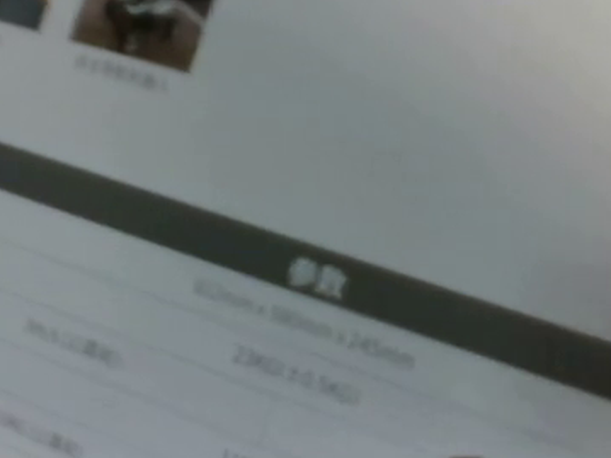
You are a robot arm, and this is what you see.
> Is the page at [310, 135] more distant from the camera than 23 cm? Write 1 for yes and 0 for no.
0
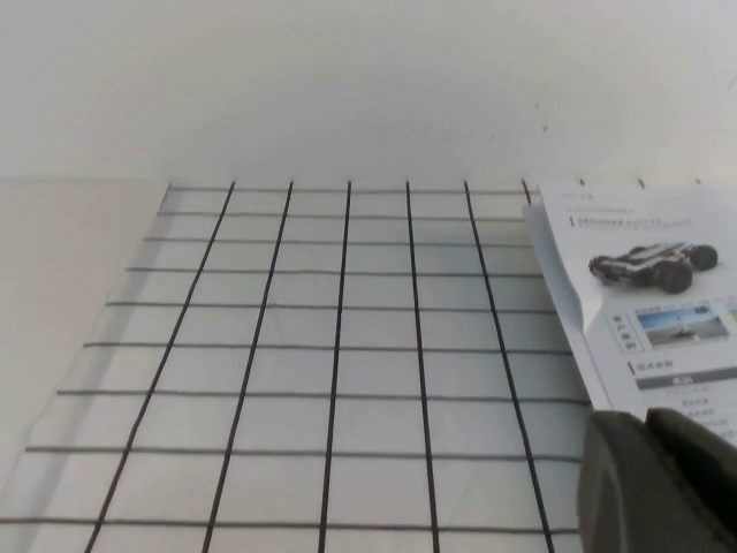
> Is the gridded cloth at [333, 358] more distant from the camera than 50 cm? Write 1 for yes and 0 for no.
0
